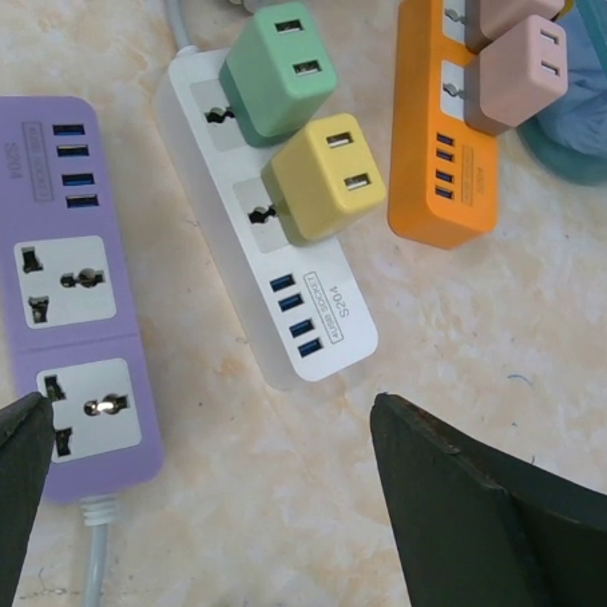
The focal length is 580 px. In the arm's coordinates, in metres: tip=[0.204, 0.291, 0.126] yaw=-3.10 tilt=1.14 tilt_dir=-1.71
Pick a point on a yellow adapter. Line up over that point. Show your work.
Yellow adapter: pixel (324, 181)
Going straight down, the gripper lands at: (144, 424)
Gap right in the image ≈ 0.056 m
Gap up in the image ≈ 0.091 m
Image right, in the arm's axes = (cos(yaw), sin(yaw)) = (cos(-3.10), sin(-3.10)) = (-0.999, -0.042)
Image up, in the arm's axes = (-sin(yaw), cos(yaw)) = (0.042, -0.999)
Move = gap right × image right + gap up × image up = 0.056 × (-0.999, -0.042) + 0.091 × (0.042, -0.999) = (-0.052, -0.093) m
Target = tip + move = (0.204, 0.291) + (-0.052, -0.093) = (0.152, 0.198) m
Distance to move = √((-0.052)² + (-0.093)²) = 0.107 m
Already lined up (within 0.02 m)? 0.107 ≥ 0.02, so no
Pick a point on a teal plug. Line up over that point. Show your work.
Teal plug: pixel (276, 74)
Going straight down, the gripper lands at: (144, 424)
Gap right in the image ≈ 0.036 m
Gap up in the image ≈ 0.132 m
Image right, in the arm's axes = (cos(yaw), sin(yaw)) = (cos(-3.10), sin(-3.10)) = (-0.999, -0.042)
Image up, in the arm's axes = (-sin(yaw), cos(yaw)) = (0.042, -0.999)
Move = gap right × image right + gap up × image up = 0.036 × (-0.999, -0.042) + 0.132 × (0.042, -0.999) = (-0.030, -0.133) m
Target = tip + move = (0.204, 0.291) + (-0.030, -0.133) = (0.174, 0.158) m
Distance to move = √((-0.030)² + (-0.133)²) = 0.136 m
Already lined up (within 0.02 m)? 0.136 ≥ 0.02, so no
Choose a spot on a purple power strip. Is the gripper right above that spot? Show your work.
Purple power strip: pixel (44, 170)
Going straight down, the gripper lands at: (144, 424)
Gap right in the image ≈ -0.044 m
Gap up in the image ≈ 0.097 m
Image right, in the arm's axes = (cos(yaw), sin(yaw)) = (cos(-3.10), sin(-3.10)) = (-0.999, -0.042)
Image up, in the arm's axes = (-sin(yaw), cos(yaw)) = (0.042, -0.999)
Move = gap right × image right + gap up × image up = -0.044 × (-0.999, -0.042) + 0.097 × (0.042, -0.999) = (0.048, -0.095) m
Target = tip + move = (0.204, 0.291) + (0.048, -0.095) = (0.252, 0.196) m
Distance to move = √(0.048² + (-0.095)²) = 0.106 m
Lined up (within 0.02 m)? 0.106 ≥ 0.02, so no
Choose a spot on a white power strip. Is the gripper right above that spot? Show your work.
White power strip: pixel (292, 286)
Going straight down, the gripper lands at: (144, 424)
Gap right in the image ≈ 0.065 m
Gap up in the image ≈ 0.062 m
Image right, in the arm's axes = (cos(yaw), sin(yaw)) = (cos(-3.10), sin(-3.10)) = (-0.999, -0.042)
Image up, in the arm's axes = (-sin(yaw), cos(yaw)) = (0.042, -0.999)
Move = gap right × image right + gap up × image up = 0.065 × (-0.999, -0.042) + 0.062 × (0.042, -0.999) = (-0.062, -0.065) m
Target = tip + move = (0.204, 0.291) + (-0.062, -0.065) = (0.142, 0.226) m
Distance to move = √((-0.062)² + (-0.065)²) = 0.090 m
Lined up (within 0.02 m)? 0.090 ≥ 0.02, so no
